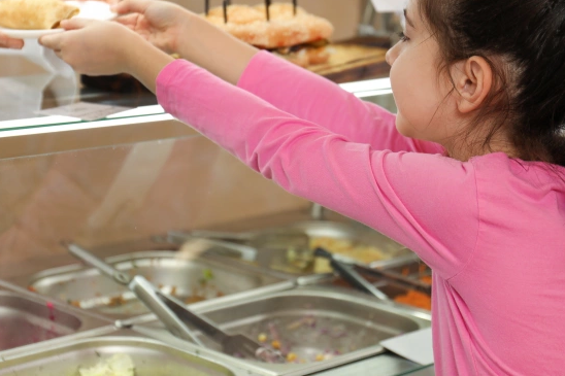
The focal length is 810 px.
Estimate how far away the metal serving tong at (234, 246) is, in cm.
158.2
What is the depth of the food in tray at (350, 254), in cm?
167.5
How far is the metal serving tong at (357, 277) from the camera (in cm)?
149.5
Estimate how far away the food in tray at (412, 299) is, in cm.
142.7
